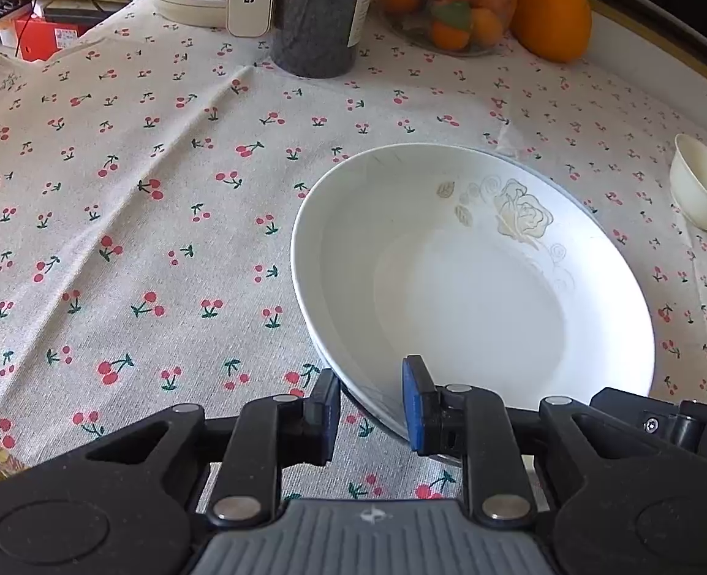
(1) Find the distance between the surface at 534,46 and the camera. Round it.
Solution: 0.43 m.
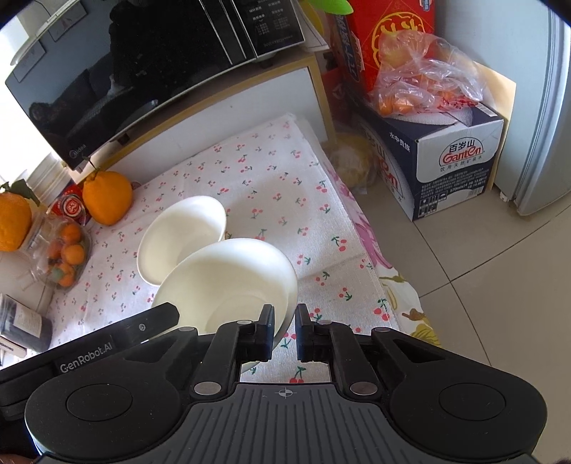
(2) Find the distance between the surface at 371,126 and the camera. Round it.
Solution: 0.56 m.
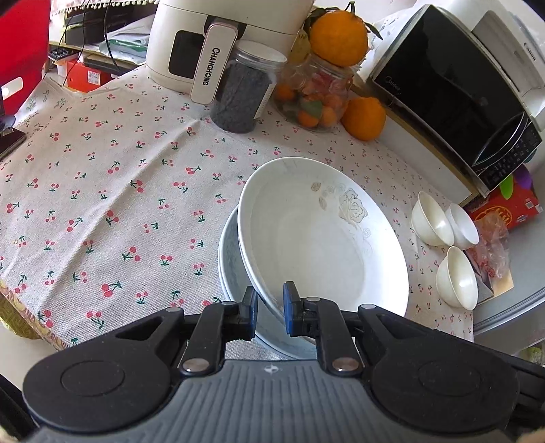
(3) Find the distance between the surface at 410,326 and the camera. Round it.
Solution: 0.08 m.
